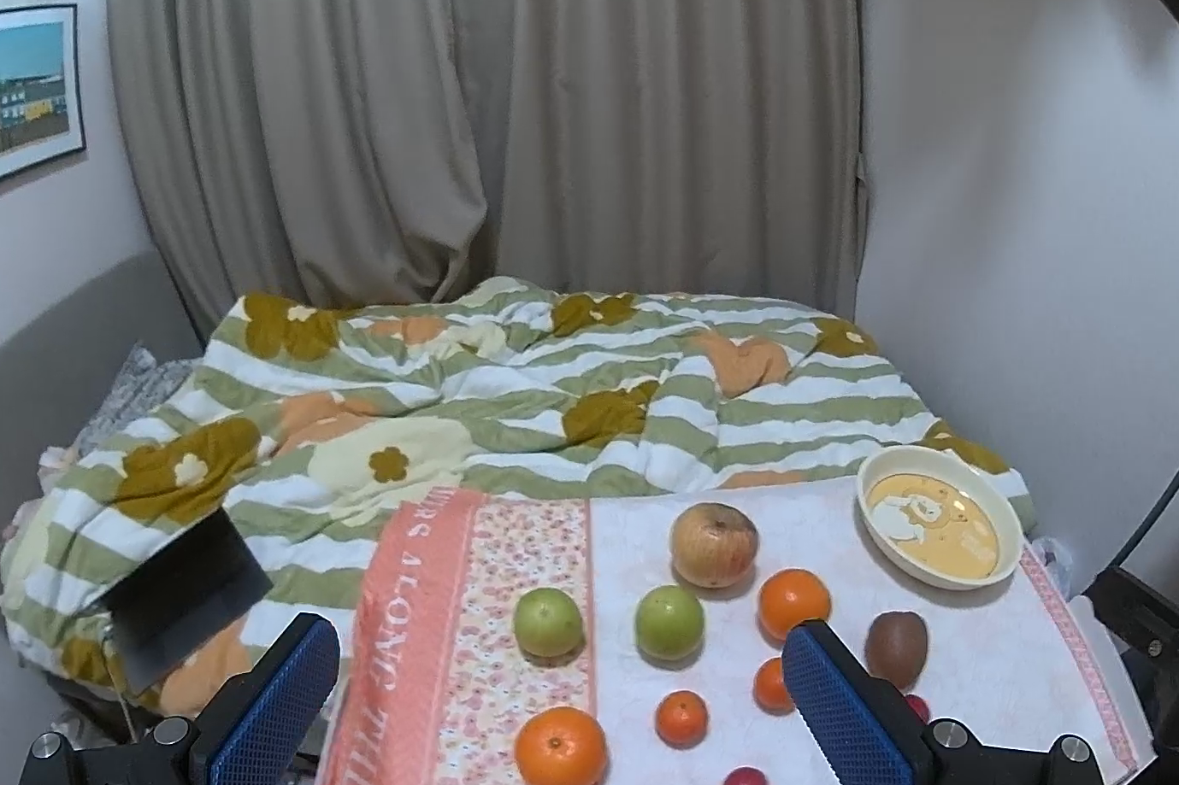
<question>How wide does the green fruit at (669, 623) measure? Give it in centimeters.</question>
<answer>Close to 4.9 cm.</answer>
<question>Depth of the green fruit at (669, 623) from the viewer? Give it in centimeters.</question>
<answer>About 35.1 cm.</answer>
